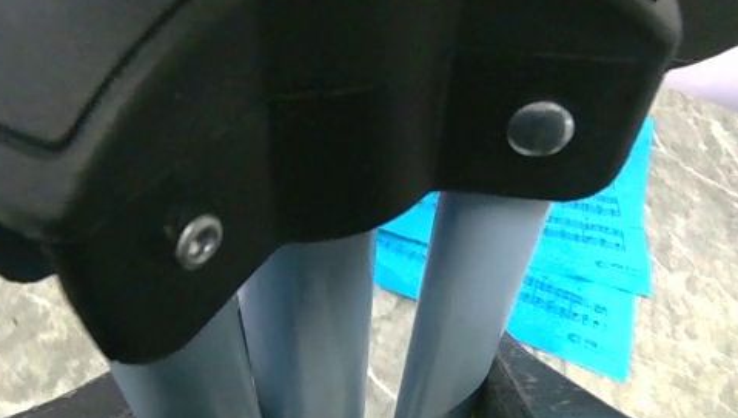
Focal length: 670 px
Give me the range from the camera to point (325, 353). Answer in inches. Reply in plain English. The camera depth at point (325, 353) is 3.3 in.
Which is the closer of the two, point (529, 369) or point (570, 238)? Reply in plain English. Of point (529, 369) and point (570, 238), the one in front from the camera's view is point (529, 369).
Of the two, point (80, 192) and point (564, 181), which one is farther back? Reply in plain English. Seen from the camera, of point (80, 192) and point (564, 181) the further one is point (564, 181).
